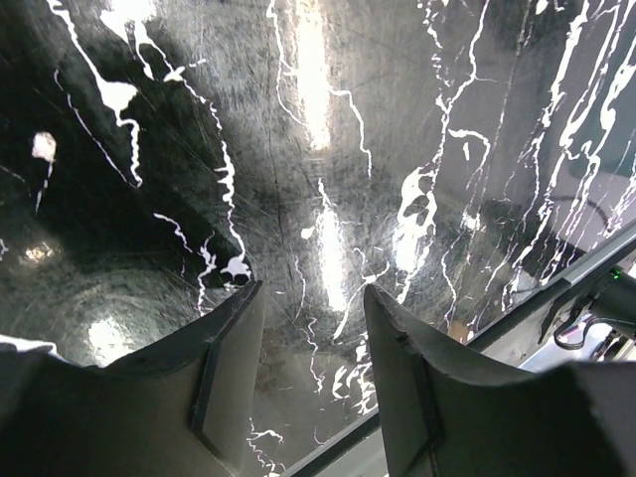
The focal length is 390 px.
Input: I'm trying to figure out if pixel (x=200, y=376) or pixel (x=410, y=143) is closer to the camera. Which? Reply in plain English.
Output: Pixel (x=200, y=376) is closest.
Input: Please report the distance between the lens and pixel (x=598, y=40). Report lengths in centimeters. Reply in plain English.
Output: Roughly 19.8 cm.
Input: Please tell me the depth of pixel (x=28, y=28) as seen from the camera. Report lengths in centimeters. Reply in plain English.
Output: Close to 7.9 cm.
